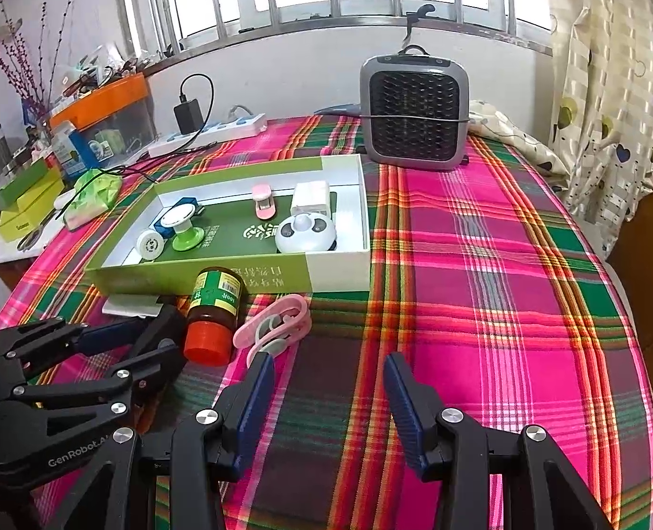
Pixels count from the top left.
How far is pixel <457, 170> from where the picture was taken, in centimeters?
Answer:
31.2 cm
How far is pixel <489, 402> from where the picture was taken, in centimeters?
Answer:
12.4 cm
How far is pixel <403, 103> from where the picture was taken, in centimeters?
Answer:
26.2 cm
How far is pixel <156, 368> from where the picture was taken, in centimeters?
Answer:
13.6 cm
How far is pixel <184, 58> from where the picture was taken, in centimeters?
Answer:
55.5 cm
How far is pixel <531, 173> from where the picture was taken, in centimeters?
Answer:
31.1 cm
